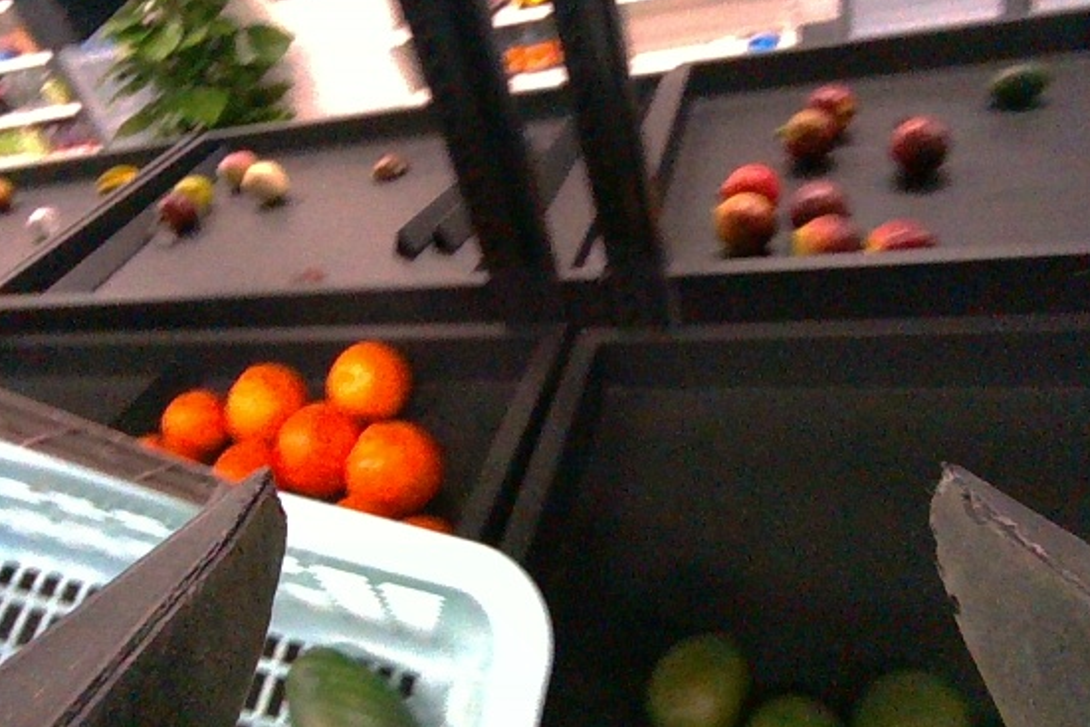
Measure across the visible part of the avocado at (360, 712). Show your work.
True span ≈ 5.4 cm
Endpoints: (290, 712), (411, 712)
Apparent span = 411 - 290 = 121 px
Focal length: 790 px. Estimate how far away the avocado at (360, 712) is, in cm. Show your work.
Depth = focal length × true span / apparent span = 790 × 5.4 / 121 = 35.3 cm
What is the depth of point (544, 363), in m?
0.85
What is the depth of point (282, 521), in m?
0.10
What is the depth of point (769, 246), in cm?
102.5
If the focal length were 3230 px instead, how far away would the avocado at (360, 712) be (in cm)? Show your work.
Depth = focal length × true span / apparent span = 3230 × 5.4 / 121 = 144.1 cm
